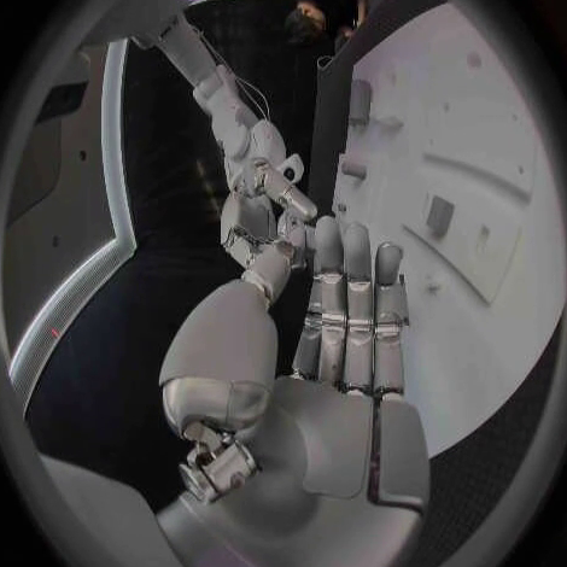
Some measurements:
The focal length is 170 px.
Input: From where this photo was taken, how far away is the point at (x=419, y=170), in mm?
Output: 114
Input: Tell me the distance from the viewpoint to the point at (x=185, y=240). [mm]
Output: 1375
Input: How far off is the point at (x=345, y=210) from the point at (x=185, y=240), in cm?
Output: 153.8
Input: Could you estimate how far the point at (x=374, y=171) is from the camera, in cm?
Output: 18.0
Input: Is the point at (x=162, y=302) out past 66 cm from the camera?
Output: Yes
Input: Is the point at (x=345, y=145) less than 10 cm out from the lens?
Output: No
